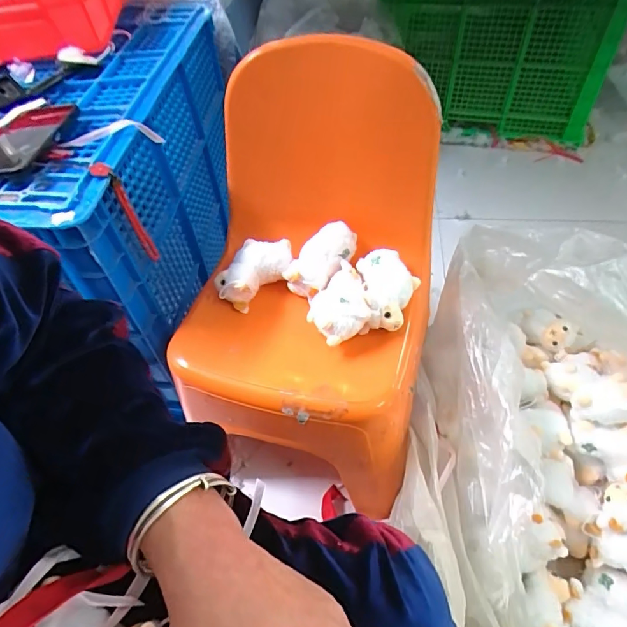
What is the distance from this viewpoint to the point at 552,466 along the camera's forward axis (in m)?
0.676

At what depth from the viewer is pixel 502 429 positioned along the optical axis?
0.584 meters

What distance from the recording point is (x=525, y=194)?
4.732 ft

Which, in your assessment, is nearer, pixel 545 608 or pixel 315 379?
pixel 315 379

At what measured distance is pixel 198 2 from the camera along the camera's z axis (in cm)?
76.2

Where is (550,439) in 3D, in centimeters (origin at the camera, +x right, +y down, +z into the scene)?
(35.6, 19.0, 66.9)

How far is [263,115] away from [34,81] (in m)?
0.375

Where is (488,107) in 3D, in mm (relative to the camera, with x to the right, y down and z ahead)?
(549, -647, 1398)

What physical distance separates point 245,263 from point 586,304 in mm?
488

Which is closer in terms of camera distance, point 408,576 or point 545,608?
point 408,576

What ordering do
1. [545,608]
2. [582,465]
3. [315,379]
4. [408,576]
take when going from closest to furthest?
[408,576], [315,379], [545,608], [582,465]

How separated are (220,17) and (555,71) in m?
0.995

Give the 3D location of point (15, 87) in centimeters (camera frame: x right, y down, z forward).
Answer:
(-43.1, -32.7, 64.5)

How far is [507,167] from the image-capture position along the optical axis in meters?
1.384

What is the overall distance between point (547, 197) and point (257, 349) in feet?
4.133

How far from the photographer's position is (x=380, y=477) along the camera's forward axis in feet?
2.035

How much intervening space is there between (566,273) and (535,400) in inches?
8.44

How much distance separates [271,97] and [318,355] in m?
0.366

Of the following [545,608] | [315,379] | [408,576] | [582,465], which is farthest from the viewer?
[582,465]

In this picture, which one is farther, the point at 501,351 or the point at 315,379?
the point at 501,351

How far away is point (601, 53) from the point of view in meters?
1.242

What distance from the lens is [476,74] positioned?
4.441ft

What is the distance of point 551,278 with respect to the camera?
651 millimetres
